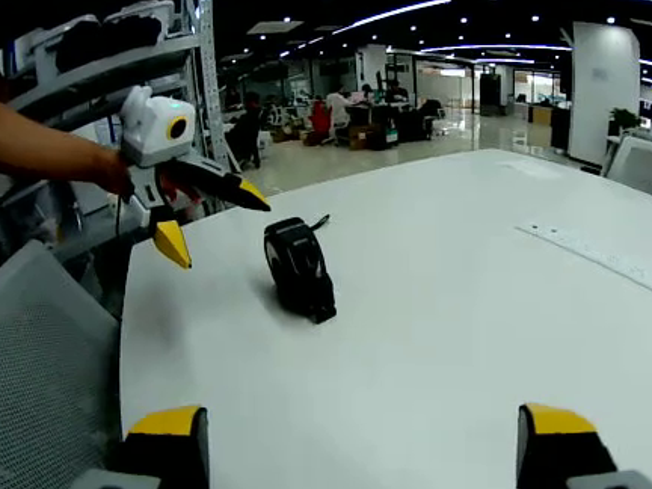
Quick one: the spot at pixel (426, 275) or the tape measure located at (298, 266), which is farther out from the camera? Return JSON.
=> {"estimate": "spot at pixel (426, 275)"}
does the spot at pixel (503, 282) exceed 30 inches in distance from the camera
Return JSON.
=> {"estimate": false}
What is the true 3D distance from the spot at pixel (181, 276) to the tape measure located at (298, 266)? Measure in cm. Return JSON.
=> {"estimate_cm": 22.2}
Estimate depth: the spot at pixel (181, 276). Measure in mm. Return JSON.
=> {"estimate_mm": 431}
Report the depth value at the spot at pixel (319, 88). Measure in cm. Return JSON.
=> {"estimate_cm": 553.8}
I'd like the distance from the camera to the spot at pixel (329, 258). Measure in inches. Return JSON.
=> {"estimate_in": 16.7}
